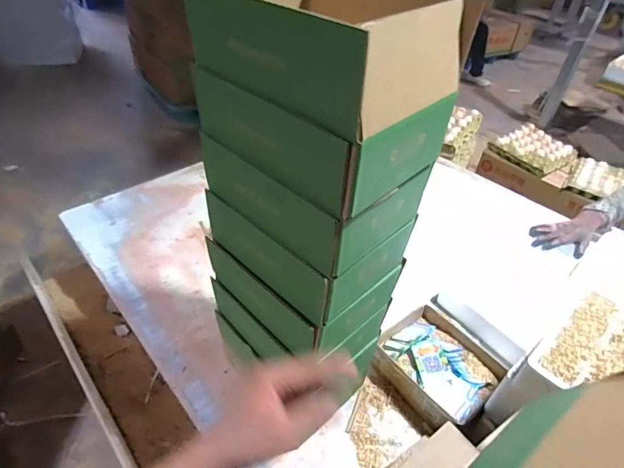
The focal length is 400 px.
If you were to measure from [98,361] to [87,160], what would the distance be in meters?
1.646

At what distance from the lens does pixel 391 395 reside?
0.823 meters

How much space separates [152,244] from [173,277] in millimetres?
152

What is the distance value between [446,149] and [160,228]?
113.9cm

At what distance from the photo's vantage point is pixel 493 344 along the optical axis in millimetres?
916

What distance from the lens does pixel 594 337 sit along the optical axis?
2.047ft

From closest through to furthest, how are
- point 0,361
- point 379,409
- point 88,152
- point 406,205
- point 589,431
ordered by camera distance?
point 589,431 < point 406,205 < point 379,409 < point 0,361 < point 88,152

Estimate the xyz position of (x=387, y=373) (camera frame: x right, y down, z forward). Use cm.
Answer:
(15.7, 28.9, 82.9)

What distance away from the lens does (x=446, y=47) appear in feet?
1.355

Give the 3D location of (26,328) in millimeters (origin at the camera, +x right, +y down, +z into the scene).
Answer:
(-1246, 412, 1707)

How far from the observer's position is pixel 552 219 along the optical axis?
3.676ft

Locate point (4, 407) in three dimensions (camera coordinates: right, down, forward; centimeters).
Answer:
(-111.8, 63.1, 142.1)

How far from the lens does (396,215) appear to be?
0.508 meters

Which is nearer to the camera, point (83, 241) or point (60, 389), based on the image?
point (83, 241)

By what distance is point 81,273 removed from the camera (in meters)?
1.260

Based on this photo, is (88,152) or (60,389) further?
(88,152)

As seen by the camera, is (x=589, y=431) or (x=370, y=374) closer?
(x=589, y=431)

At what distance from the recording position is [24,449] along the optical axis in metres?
1.356

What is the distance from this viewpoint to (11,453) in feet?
4.309

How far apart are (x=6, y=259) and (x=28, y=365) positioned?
23.98 inches

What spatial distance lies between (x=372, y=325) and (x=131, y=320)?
595 mm

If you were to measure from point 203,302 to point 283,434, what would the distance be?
2.180ft

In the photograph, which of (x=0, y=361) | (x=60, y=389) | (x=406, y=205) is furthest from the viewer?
(x=60, y=389)
